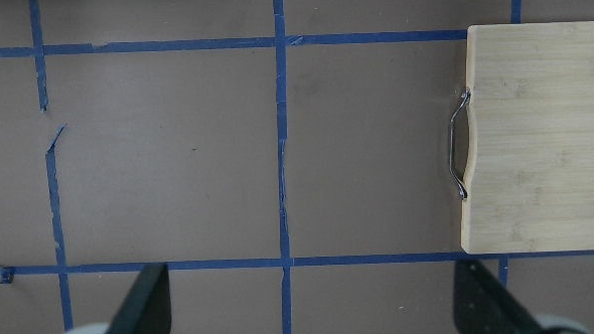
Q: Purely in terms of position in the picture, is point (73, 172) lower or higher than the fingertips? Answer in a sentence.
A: Point (73, 172) is higher in the picture.
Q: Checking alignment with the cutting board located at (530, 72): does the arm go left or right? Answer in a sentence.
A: Measured against the claw, the cutting board located at (530, 72) lies right.
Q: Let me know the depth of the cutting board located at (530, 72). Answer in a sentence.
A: From where the picture was taken, the cutting board located at (530, 72) is about 46.1 cm away.
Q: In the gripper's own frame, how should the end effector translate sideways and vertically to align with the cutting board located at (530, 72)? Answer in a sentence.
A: To line the gripper up with the cutting board located at (530, 72) in its own frame, it should move 23.9 cm right and 5.4 cm up.
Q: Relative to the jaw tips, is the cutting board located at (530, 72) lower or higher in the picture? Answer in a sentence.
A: The cutting board located at (530, 72) is higher in the picture.
